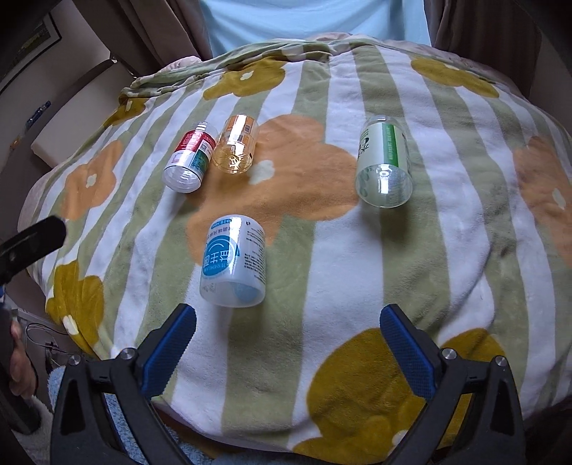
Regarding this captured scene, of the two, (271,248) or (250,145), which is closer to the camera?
(271,248)

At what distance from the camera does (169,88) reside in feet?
1.910

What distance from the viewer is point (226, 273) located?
169 millimetres

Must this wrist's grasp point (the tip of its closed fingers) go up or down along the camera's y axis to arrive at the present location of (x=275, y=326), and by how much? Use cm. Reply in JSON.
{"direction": "down", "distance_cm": 4.4}

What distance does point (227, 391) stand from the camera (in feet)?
0.606

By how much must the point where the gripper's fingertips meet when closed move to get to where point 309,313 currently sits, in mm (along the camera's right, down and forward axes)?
(19, 30, 67)

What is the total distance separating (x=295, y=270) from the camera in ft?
0.722

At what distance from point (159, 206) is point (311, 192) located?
0.821ft

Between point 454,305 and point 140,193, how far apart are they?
1.710 ft

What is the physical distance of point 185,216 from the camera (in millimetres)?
289

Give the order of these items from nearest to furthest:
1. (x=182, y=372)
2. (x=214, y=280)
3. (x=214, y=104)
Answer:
1. (x=214, y=280)
2. (x=182, y=372)
3. (x=214, y=104)

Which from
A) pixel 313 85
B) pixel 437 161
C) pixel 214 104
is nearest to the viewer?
pixel 437 161

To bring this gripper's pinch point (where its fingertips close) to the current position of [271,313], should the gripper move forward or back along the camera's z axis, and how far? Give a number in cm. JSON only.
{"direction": "forward", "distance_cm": 7.6}

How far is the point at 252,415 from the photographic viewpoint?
6.67 inches

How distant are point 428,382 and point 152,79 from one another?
1.049m

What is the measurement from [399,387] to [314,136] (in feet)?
1.129

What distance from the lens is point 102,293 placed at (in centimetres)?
26.5

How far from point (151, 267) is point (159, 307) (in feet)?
0.208

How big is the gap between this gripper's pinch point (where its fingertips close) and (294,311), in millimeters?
77

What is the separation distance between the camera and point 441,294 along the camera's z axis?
0.554ft

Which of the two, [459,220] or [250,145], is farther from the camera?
[250,145]

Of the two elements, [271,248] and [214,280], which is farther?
[271,248]

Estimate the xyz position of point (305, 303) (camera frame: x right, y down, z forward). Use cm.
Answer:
(1.7, 5.7, 20.1)

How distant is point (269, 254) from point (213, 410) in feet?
0.621

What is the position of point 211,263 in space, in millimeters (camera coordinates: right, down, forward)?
(-64, 18, 177)

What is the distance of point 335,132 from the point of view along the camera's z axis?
12.05 inches

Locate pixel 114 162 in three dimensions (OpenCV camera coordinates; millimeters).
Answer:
(-487, -226, 446)
